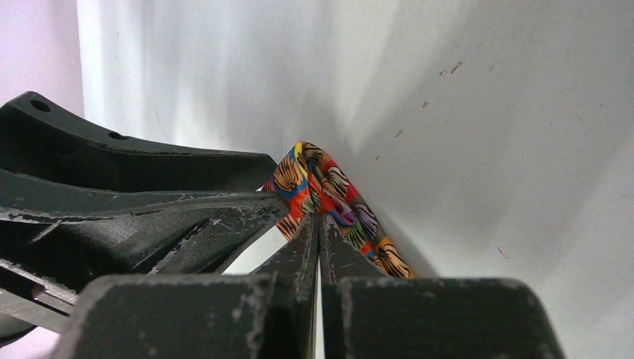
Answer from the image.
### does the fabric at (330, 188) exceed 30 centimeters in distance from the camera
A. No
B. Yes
A.

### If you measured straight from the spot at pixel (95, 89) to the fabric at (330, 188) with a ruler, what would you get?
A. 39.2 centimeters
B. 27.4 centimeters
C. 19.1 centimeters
A.

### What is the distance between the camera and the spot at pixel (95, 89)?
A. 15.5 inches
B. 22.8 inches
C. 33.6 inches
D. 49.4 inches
A.

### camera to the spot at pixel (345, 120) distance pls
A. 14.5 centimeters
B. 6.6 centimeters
A.

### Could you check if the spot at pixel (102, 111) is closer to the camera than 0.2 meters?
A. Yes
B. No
B.

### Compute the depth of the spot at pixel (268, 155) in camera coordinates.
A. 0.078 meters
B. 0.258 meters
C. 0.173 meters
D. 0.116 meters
C.

